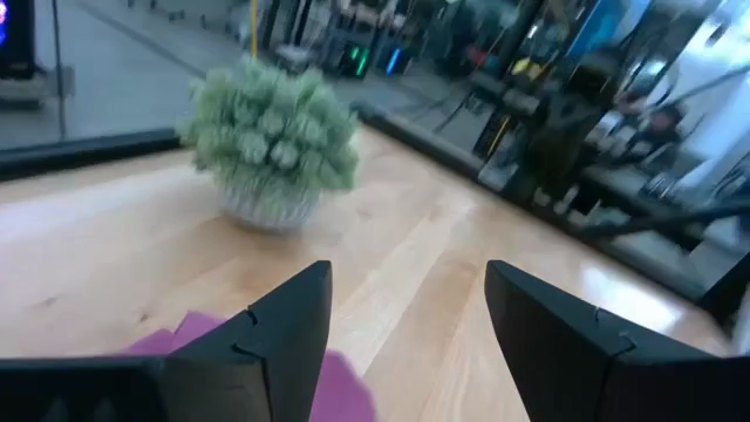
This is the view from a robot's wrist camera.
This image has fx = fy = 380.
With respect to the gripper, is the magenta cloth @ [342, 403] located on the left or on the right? Left
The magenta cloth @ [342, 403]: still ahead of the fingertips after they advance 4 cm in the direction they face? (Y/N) Y
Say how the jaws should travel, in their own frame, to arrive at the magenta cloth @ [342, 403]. 3.0 cm left, 11.0 cm down, 6.0 cm forward
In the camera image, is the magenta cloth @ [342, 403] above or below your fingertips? Below
